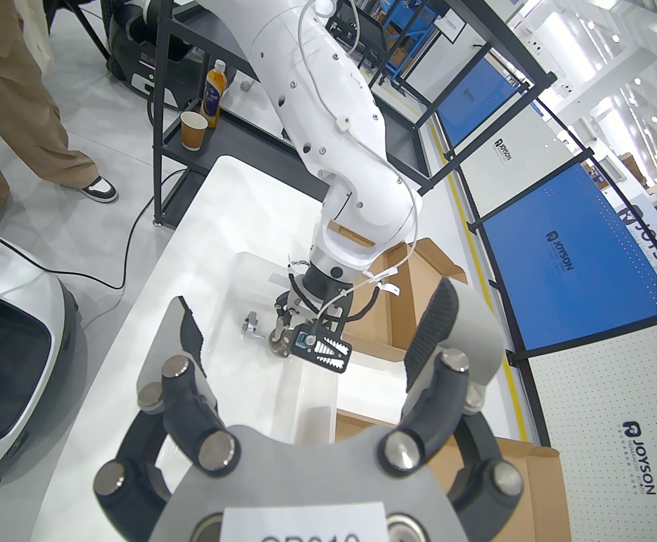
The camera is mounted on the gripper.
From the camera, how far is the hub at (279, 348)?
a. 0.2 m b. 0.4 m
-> b. 0.4 m
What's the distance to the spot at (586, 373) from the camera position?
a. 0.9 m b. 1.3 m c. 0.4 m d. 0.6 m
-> b. 1.3 m
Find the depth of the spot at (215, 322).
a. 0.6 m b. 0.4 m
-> b. 0.4 m
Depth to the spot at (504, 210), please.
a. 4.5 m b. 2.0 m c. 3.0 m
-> b. 2.0 m
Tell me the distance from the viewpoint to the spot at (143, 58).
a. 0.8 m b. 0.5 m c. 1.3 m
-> a. 0.8 m
